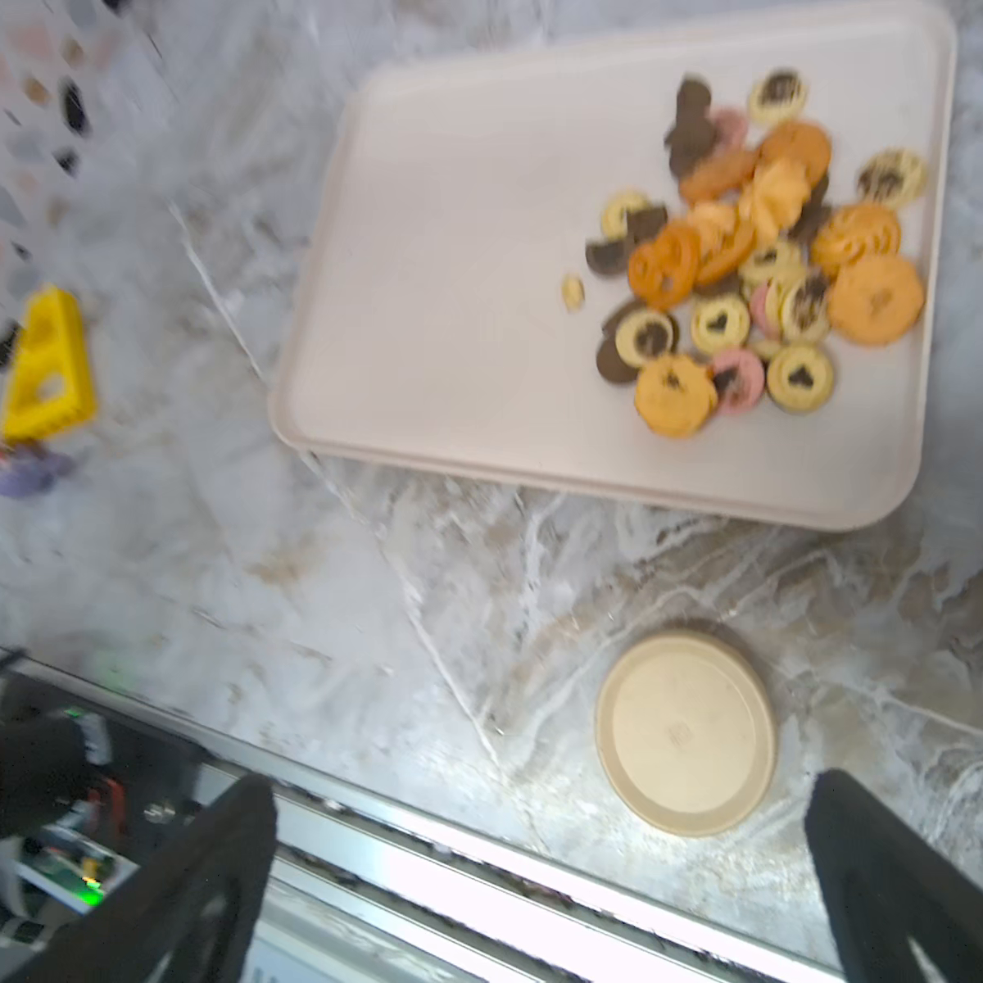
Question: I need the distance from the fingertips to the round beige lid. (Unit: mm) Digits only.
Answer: 172

